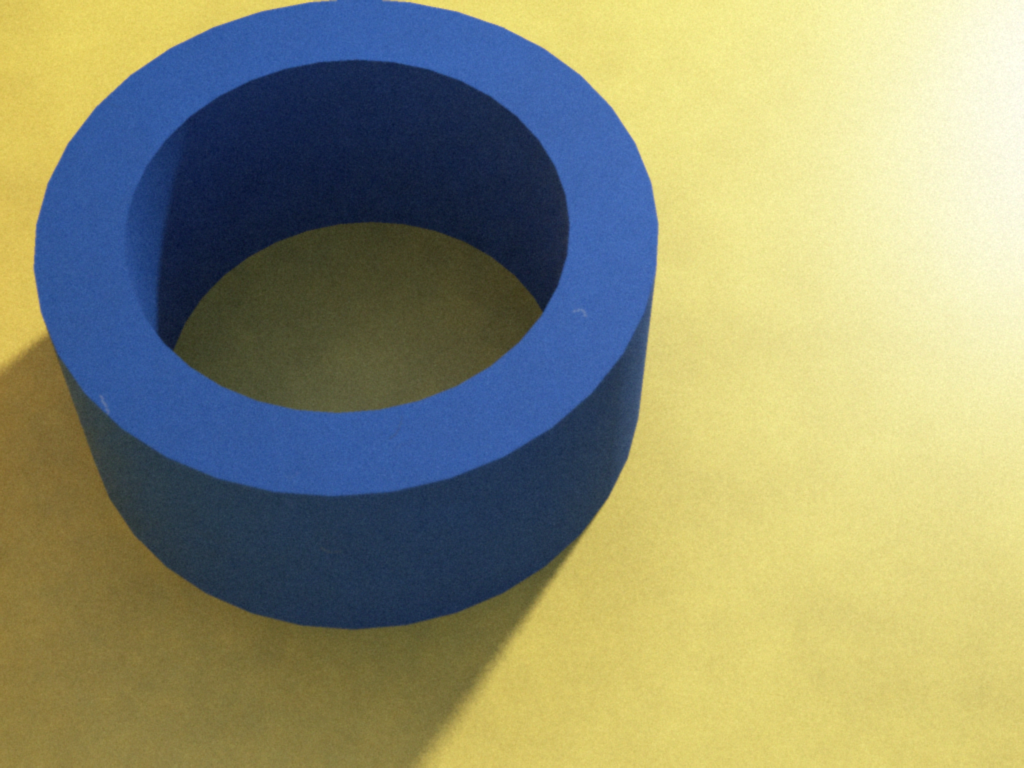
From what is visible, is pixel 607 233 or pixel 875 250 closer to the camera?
pixel 607 233

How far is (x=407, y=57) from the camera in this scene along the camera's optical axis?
0.338 metres

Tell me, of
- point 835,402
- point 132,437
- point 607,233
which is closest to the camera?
point 132,437

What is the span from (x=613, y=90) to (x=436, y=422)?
0.420 ft

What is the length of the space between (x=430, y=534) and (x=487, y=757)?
0.042m

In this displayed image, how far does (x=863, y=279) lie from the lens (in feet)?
1.218

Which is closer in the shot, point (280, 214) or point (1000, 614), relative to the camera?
point (1000, 614)

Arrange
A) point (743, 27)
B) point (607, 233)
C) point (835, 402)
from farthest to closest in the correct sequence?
point (743, 27), point (835, 402), point (607, 233)

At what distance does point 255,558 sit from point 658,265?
0.109 m

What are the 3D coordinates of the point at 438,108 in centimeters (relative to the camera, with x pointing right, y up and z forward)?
(-1.4, 5.1, 34.5)

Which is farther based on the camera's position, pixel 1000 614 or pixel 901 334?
pixel 901 334

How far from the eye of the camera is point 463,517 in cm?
30.3

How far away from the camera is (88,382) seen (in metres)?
0.300

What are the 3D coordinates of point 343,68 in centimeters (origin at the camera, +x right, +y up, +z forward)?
(-3.1, 5.8, 34.0)

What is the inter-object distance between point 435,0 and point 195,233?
9.3 cm

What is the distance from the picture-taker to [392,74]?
0.341m

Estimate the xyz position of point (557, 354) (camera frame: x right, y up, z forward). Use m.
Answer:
(0.007, 0.005, 0.303)

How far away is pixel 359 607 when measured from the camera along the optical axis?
322mm

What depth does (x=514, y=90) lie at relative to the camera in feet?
1.097

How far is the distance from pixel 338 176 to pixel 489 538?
9.0 centimetres

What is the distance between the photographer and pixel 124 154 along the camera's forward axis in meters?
0.326

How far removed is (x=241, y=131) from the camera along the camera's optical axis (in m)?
0.344

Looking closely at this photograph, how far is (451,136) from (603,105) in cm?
3.3
